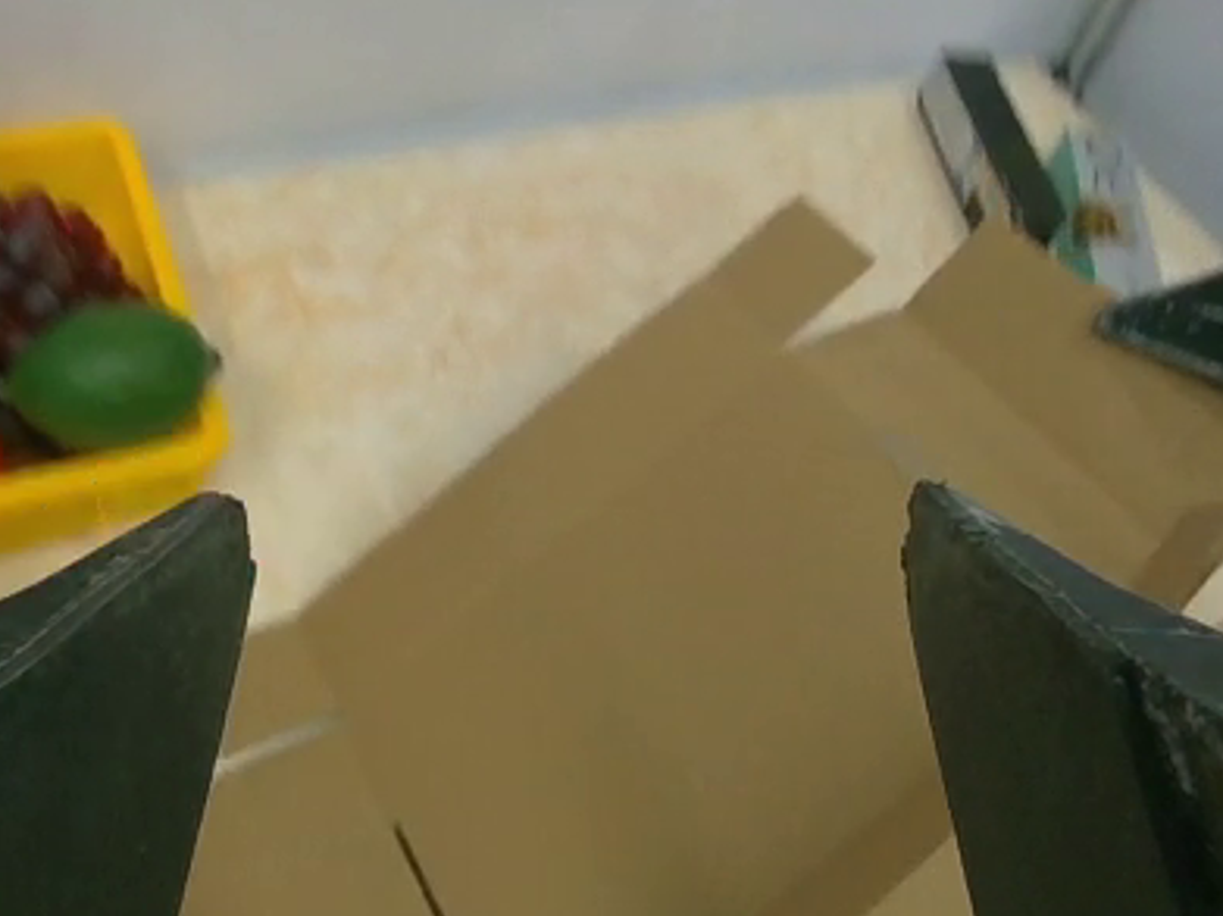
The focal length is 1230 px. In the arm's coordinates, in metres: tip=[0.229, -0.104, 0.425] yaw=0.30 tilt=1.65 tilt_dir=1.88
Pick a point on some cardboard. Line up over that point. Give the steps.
Cardboard: at (580, 780)
Spot straight below the gripper: below the picture
Offset right in the picture ≈ 0.056 m
Offset up in the picture ≈ 0.133 m
Picture right, in the arm's axes = (cos(yaw), sin(yaw)) = (cos(0.30), sin(0.30)) = (0.955, 0.296)
Picture up, in the arm's axes = (-sin(yaw), cos(yaw)) = (-0.296, 0.955)
Move = offset right · picture right + offset up · picture up = 0.056 · (0.955, 0.296) + 0.133 · (-0.296, 0.955) = (0.014, 0.144) m
Goal = tip + move = (0.229, -0.104) + (0.014, 0.144) = (0.243, 0.040) m
Length of the move = √(0.014² + 0.144²) = 0.145 m
Lined up before moving (within 0.02 m)? 0.145 ≥ 0.02, so no
